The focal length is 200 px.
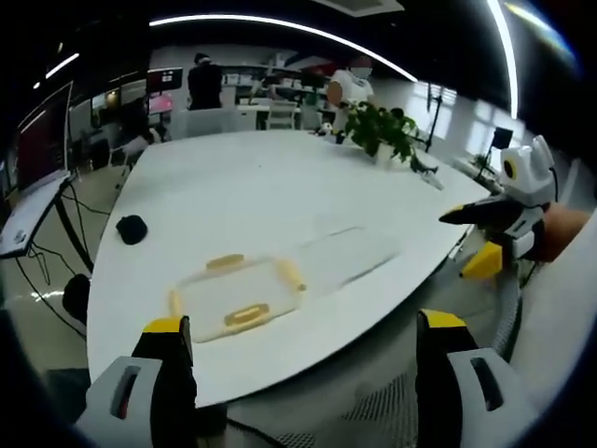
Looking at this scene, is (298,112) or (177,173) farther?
(298,112)

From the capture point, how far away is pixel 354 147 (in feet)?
3.628

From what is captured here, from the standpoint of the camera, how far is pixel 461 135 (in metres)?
3.421

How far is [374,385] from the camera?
0.162 meters

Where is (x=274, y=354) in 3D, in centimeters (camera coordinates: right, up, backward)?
(-3.6, -16.0, -20.5)

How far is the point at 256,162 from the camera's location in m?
0.668

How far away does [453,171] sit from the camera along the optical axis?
1336mm

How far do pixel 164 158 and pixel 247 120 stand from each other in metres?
2.361

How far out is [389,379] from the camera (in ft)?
0.543

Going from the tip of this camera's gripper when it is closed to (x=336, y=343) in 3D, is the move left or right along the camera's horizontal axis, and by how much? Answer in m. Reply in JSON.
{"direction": "right", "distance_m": 0.046}

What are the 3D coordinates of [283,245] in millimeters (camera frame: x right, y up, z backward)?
(-38, -37, -362)

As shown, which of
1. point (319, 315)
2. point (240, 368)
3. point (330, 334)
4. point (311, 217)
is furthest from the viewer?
point (311, 217)

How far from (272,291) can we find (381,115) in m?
0.871

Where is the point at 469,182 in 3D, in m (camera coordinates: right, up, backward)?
(1.414, 0.360, -1.207)

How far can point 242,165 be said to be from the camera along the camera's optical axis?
63.9 centimetres

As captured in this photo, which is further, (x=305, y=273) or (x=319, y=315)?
(x=305, y=273)

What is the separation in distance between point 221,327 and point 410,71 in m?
6.491

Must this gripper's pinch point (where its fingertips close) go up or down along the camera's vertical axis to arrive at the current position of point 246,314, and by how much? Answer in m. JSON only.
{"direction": "down", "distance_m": 0.057}

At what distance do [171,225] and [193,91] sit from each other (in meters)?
2.267

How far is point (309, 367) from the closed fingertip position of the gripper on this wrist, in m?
0.146

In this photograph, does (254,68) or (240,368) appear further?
(254,68)

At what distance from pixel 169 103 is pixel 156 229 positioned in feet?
9.577

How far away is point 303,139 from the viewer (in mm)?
1061

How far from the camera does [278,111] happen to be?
2751mm

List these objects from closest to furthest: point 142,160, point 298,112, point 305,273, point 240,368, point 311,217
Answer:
point 240,368
point 305,273
point 311,217
point 142,160
point 298,112

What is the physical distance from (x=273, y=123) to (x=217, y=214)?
291.7 centimetres

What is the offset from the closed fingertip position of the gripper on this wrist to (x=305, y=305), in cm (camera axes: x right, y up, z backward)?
(0.5, -6.7, -14.6)
